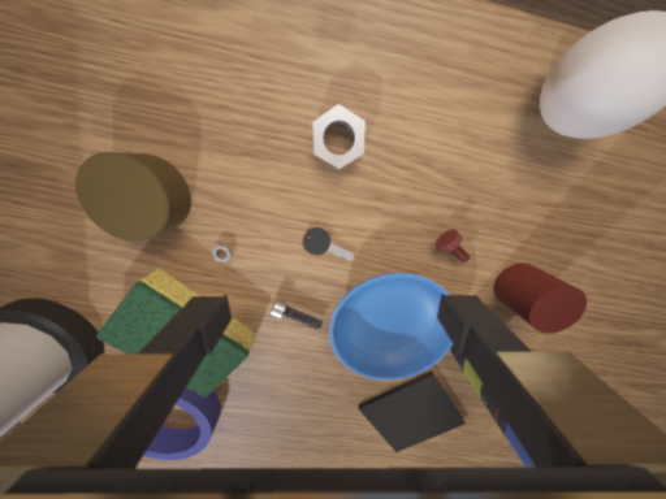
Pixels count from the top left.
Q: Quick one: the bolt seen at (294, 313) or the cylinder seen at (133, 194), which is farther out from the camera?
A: bolt
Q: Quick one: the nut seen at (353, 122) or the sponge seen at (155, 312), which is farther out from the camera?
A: sponge
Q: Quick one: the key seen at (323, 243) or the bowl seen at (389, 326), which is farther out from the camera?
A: bowl
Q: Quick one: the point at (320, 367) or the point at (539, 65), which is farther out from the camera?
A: point at (320, 367)
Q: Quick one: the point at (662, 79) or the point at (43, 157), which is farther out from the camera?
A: point at (43, 157)
